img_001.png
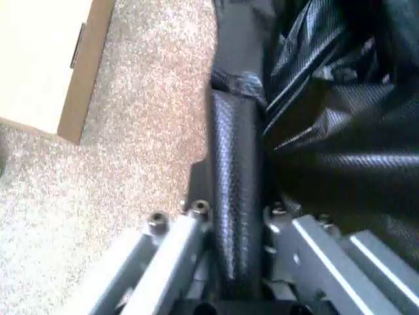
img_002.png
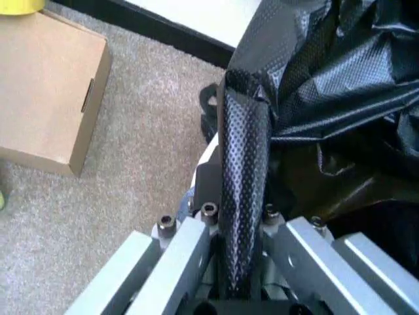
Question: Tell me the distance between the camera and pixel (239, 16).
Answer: Around 41.2 cm

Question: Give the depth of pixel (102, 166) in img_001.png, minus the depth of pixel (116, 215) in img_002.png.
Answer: -4.7 cm

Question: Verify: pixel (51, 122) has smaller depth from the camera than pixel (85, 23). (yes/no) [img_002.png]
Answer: Yes

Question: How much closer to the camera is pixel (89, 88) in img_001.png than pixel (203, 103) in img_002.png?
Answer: 15.8 cm

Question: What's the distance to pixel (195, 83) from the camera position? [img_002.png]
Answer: Around 47.3 cm

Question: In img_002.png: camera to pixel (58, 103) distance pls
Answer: Around 32.2 cm

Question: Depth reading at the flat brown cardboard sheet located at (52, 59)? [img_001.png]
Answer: Around 26.4 cm

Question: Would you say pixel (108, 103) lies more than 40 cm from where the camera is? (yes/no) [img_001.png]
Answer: No

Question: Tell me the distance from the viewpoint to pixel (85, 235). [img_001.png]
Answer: Around 30.0 cm

